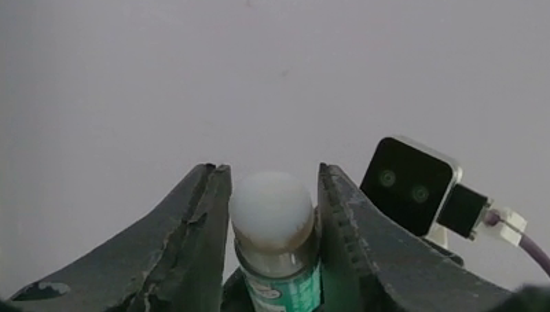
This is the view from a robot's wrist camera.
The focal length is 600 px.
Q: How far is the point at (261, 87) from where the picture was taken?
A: That's 0.729 m.
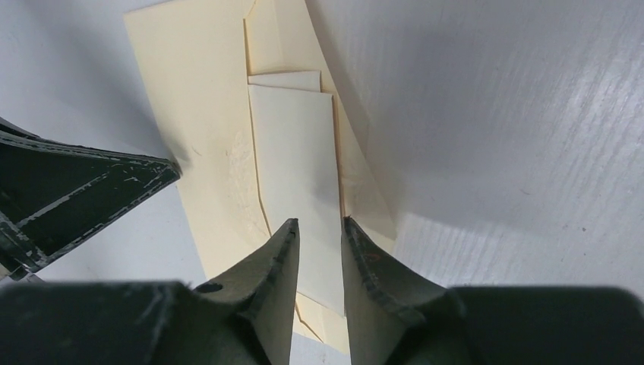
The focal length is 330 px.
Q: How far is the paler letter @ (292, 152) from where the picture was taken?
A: That's 0.170 m.
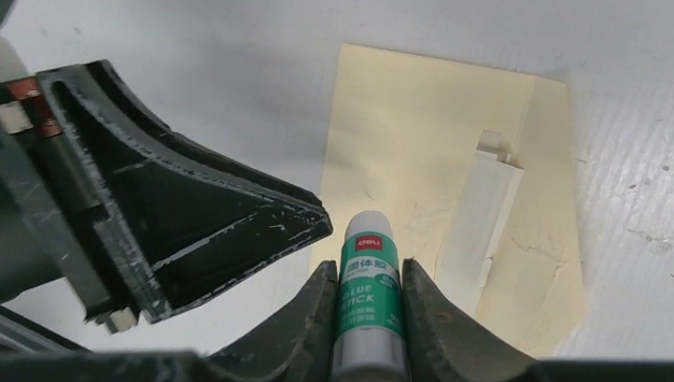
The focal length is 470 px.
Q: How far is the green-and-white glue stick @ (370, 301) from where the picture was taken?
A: That's 0.120 m.
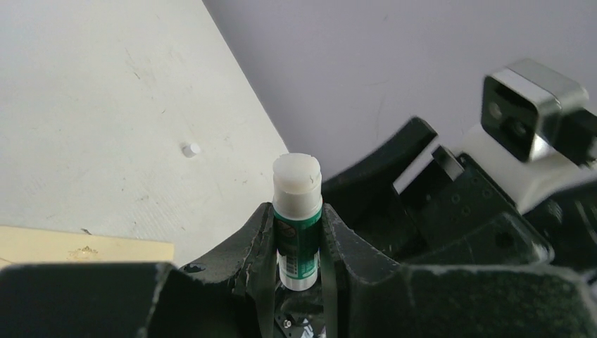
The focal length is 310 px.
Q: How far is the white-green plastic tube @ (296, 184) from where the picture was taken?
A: That's 0.112 m.
